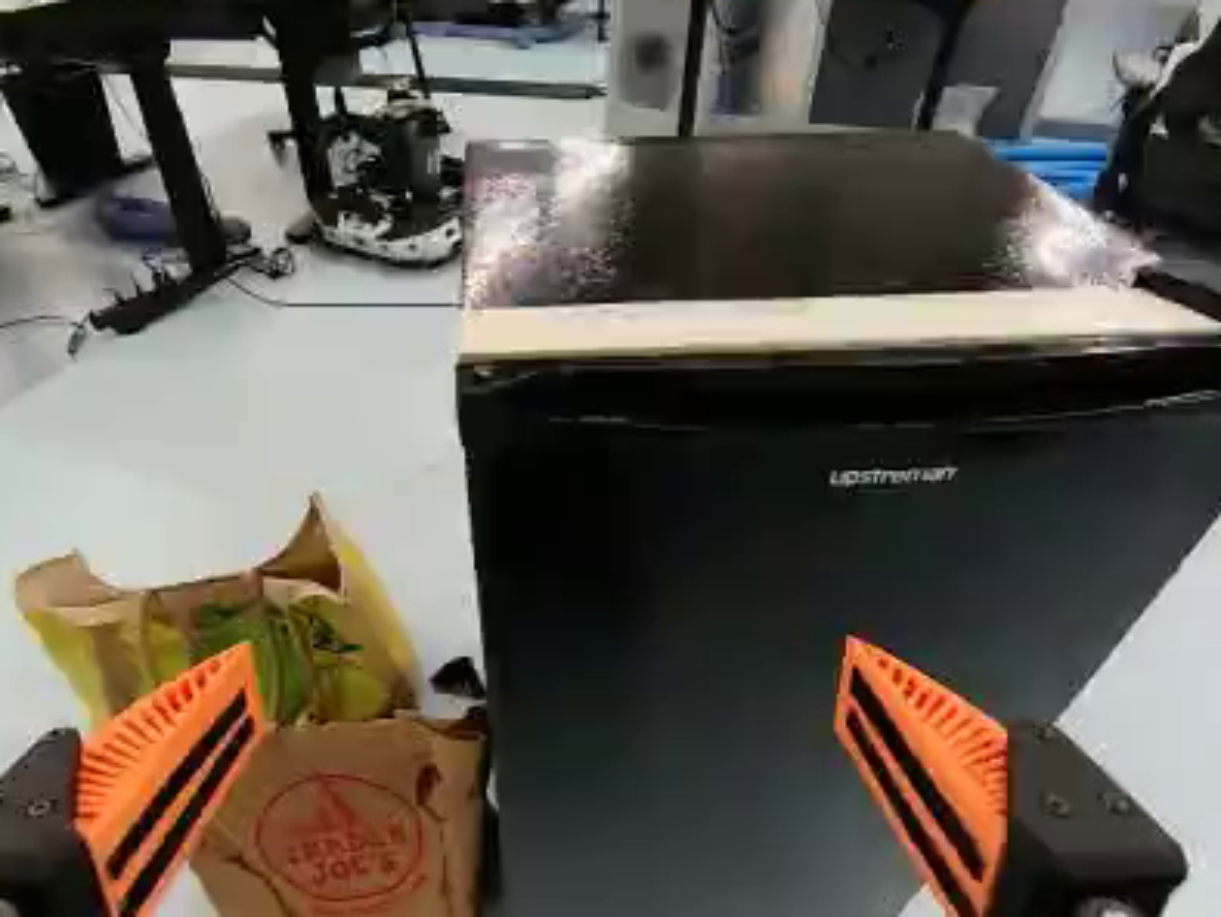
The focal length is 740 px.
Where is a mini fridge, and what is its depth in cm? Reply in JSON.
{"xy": [757, 627], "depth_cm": 46.9}
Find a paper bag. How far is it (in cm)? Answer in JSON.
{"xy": [348, 859], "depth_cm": 79.6}
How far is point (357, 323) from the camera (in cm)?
202.7
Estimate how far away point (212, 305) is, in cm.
212.3
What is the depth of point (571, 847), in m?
0.660
